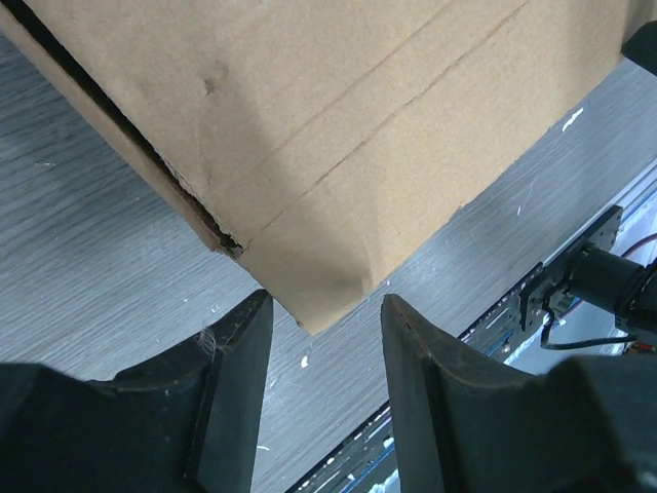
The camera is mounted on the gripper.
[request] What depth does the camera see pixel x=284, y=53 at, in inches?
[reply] 4.0
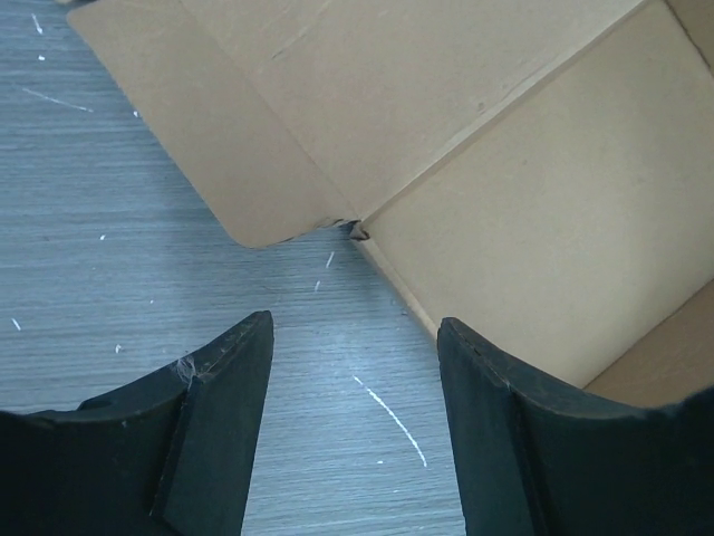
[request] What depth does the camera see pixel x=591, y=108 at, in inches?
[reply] 11.0
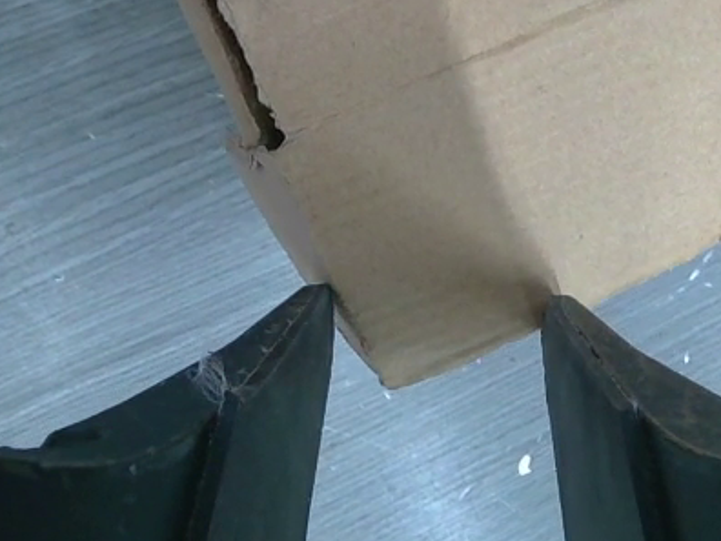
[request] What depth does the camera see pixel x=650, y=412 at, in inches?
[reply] 3.1
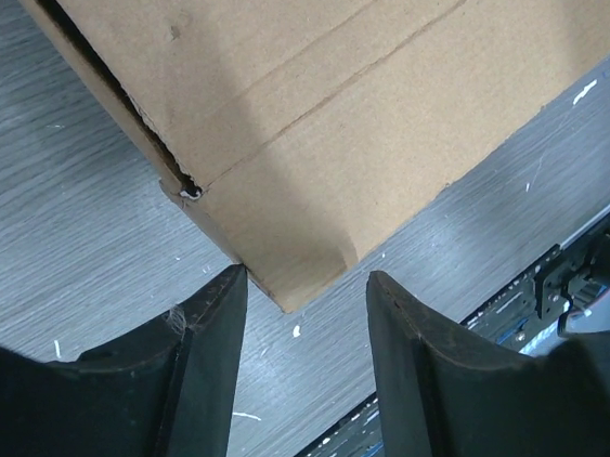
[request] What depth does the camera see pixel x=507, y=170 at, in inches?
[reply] 13.2
